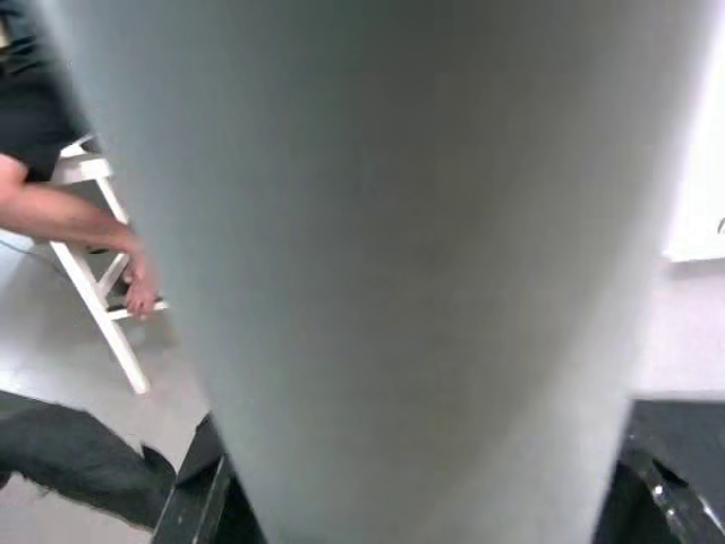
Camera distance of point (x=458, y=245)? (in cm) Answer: 3.8
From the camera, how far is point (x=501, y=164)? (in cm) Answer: 3.6
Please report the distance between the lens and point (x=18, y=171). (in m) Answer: 0.871
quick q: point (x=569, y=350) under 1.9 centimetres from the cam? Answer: No
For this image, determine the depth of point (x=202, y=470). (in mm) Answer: 63
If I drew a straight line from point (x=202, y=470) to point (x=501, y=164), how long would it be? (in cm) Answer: 5.6
